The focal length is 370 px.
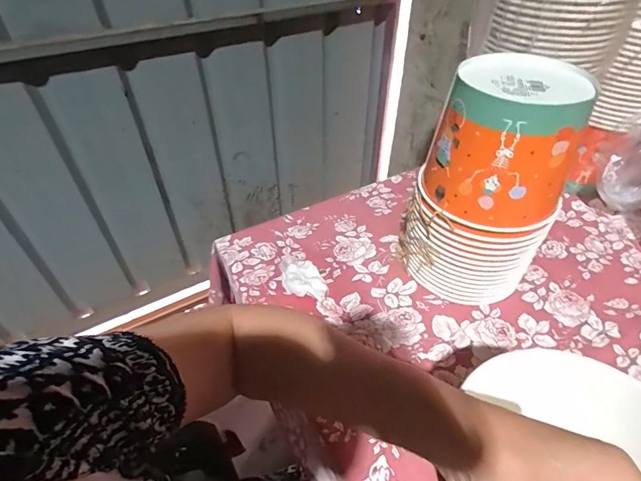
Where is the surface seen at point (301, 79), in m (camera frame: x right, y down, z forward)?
(-0.063, -0.538, 1.251)

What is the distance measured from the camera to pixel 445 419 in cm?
21.3

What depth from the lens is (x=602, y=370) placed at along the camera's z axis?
27.9cm

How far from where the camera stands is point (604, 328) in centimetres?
46.7

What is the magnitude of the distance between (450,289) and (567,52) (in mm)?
333

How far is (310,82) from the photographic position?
4.187 ft

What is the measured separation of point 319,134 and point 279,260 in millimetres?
944

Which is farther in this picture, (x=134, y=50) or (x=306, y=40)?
(x=306, y=40)

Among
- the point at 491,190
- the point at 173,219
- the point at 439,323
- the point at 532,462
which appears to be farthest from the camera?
the point at 173,219

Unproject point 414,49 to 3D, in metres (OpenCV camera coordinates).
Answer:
(0.307, -0.625, 1.226)

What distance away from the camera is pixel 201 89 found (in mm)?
1136

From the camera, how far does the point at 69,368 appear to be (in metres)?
0.22

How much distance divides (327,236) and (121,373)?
391mm

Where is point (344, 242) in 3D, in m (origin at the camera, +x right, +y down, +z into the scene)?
(0.038, 0.004, 0.584)

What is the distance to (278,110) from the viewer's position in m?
1.27

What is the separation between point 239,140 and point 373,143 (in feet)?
1.75

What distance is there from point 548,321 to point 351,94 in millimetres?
1124

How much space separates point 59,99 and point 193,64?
35.5 cm

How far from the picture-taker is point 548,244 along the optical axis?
0.57 metres

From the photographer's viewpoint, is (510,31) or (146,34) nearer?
(510,31)

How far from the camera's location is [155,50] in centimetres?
98.7

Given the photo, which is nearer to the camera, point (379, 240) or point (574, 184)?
point (379, 240)

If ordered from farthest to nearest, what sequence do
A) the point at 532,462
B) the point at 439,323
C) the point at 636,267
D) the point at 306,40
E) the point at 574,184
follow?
the point at 306,40 > the point at 574,184 > the point at 636,267 > the point at 439,323 > the point at 532,462
